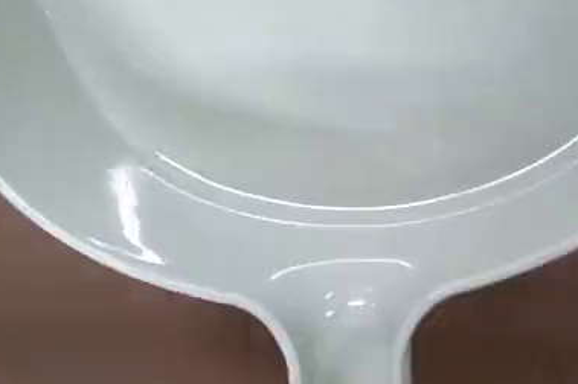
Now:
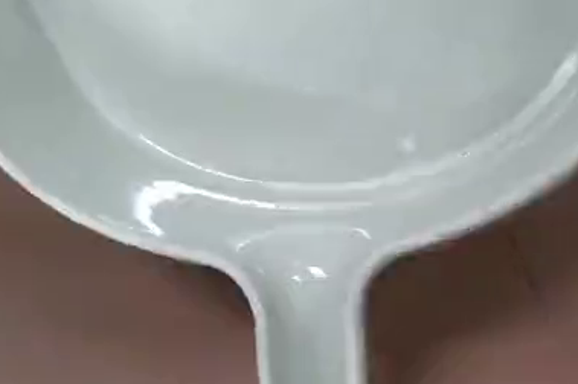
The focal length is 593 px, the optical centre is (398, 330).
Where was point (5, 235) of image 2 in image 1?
[138, 342]
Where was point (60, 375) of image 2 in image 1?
out of view
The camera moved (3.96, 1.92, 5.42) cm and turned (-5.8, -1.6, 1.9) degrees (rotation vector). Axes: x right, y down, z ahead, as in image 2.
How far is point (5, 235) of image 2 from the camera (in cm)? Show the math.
Same point in image 1: (138, 342)
Lens distortion: small
With the camera's turn undone = (138, 342) rotated by (5.8, 1.6, -1.9) degrees = (156, 290)
Parallax in x = 156 − 5 = 151 px
Pixels from centre = 156 − 398 = -242 px
Depth = (focal length × move right − pixels from centre × move ahead) / parallax = (593 × 3.96 − (-242) × 5.42) / 151 = (2348.28 − (-1311.64)) / 151 = 3659.92 / 151 = 24.2 cm
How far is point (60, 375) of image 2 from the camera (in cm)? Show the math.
Same point in image 1: out of view, so can't triangulate
Depth by eye ≈ 25.5 cm
